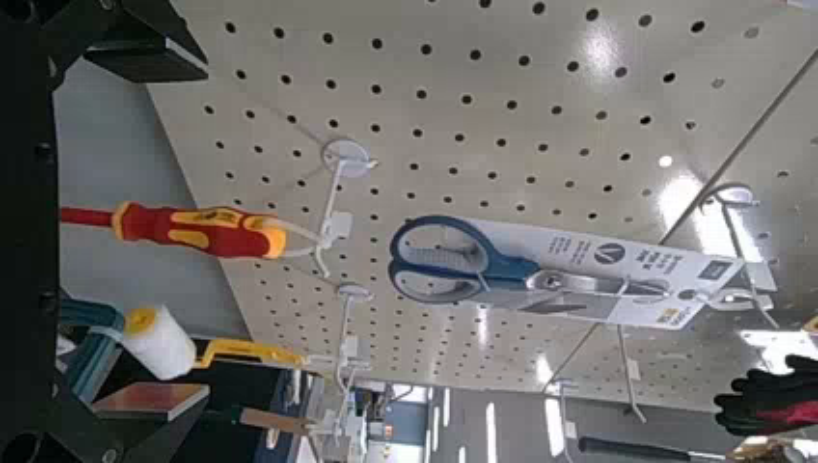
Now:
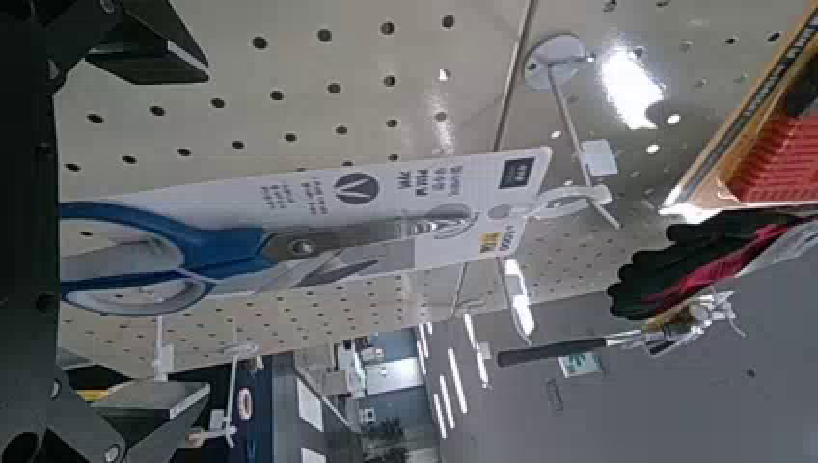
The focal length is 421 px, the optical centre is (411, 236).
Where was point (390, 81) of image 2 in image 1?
[607, 188]
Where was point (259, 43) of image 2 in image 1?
[542, 147]
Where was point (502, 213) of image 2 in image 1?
[689, 295]
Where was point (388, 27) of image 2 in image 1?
[625, 156]
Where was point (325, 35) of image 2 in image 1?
[584, 152]
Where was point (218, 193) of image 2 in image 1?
[528, 234]
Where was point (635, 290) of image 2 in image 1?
[751, 402]
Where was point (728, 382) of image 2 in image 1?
out of view
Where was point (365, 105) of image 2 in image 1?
[582, 199]
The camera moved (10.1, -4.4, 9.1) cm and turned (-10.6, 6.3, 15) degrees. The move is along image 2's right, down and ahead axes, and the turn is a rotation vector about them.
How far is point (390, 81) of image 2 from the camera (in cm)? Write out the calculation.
Same point in image 1: (607, 188)
Lens distortion: small
Without the rotation = (607, 188) rotated by (10.6, -6.3, -15) degrees = (533, 67)
Shift in x = 533 - 390 = 143 px
Pixels from centre = 533 - 411 = 122 px
Depth = (focal length * move right - pixels from centre * move ahead) / shift = (421 * 10.1 - 122 * 9.1) / 143 = (4252.1 - 1110.2) / 143 = 3141.9 / 143 = 22.0 cm
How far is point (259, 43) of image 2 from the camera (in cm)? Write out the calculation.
Same point in image 1: (542, 147)
Lens distortion: small
Without the rotation = (542, 147) rotated by (10.6, -6.3, -15) degrees = (461, 39)
Shift in x = 461 - 259 = 202 px
Pixels from centre = 461 - 411 = 50 px
Depth = (focal length * move right - pixels from centre * move ahead) / shift = (421 * 10.1 - 50 * 9.1) / 202 = (4252.1 - 455) / 202 = 3797.1 / 202 = 18.8 cm
